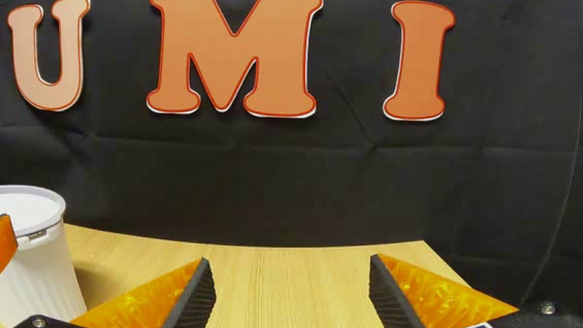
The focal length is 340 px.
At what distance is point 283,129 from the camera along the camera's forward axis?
2.207 feet

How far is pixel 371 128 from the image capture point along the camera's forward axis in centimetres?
69.4

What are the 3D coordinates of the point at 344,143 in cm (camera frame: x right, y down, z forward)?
(11.2, -4.7, 69.9)

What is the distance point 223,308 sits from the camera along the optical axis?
0.540 m

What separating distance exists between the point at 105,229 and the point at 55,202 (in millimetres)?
378

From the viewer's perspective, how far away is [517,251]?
30.14 inches

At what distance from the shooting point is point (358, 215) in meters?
0.770

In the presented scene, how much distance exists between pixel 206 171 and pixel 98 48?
1.259ft

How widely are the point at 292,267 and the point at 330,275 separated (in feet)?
0.284

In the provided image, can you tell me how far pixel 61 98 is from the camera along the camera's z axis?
0.602 metres

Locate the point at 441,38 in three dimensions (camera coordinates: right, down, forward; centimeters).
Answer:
(34.2, -30.7, 64.1)

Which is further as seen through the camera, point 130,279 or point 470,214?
point 470,214

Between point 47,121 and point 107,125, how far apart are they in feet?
0.578

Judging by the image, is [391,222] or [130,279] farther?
[391,222]

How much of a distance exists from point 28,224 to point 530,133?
1.115 metres

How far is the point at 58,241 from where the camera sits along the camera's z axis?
352 mm

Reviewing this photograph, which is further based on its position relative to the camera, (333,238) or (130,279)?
(333,238)

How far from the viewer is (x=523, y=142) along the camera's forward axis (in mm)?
721

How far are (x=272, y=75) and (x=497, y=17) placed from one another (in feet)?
1.957

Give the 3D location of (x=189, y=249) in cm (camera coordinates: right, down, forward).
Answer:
(-23.6, 23.4, 73.6)

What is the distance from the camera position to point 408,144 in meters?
0.719
